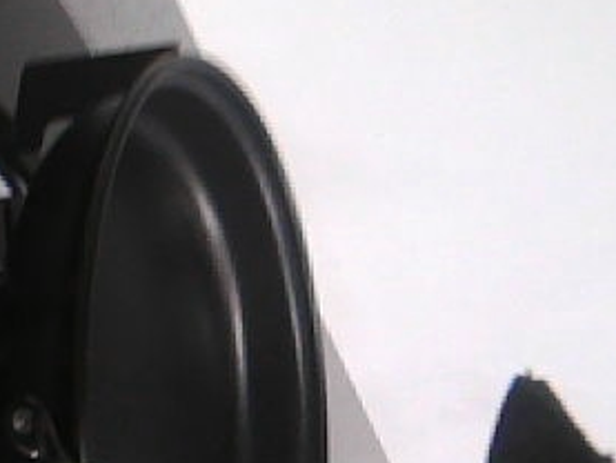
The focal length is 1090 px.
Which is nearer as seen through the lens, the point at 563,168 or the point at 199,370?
the point at 199,370

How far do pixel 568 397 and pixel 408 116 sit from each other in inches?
12.71

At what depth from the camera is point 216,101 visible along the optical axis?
283 mm

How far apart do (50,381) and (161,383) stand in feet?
0.327

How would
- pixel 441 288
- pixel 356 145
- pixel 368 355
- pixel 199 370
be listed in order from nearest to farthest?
pixel 199 370
pixel 356 145
pixel 441 288
pixel 368 355

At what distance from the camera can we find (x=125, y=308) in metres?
0.275

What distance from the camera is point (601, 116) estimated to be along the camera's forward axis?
0.557 meters

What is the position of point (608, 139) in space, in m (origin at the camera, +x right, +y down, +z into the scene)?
(0.152, -0.047, 0.571)

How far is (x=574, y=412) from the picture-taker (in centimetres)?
81.6

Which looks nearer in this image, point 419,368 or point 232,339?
point 232,339

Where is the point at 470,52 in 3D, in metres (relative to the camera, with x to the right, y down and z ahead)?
(0.076, -0.084, 0.522)

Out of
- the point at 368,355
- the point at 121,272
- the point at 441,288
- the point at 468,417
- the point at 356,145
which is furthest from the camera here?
the point at 468,417

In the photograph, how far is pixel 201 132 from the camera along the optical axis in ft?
0.948

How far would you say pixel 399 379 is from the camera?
0.789 m

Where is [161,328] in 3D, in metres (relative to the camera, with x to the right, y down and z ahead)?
(-0.040, 0.026, 0.292)

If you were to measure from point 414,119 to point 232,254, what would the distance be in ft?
0.874

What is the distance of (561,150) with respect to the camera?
0.579 metres

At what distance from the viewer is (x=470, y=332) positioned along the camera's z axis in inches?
28.82

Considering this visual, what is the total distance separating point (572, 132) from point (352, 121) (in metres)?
0.111

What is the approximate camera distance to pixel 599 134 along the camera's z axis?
56.8 cm

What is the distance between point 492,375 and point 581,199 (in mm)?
203

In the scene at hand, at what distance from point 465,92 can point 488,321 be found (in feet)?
0.722
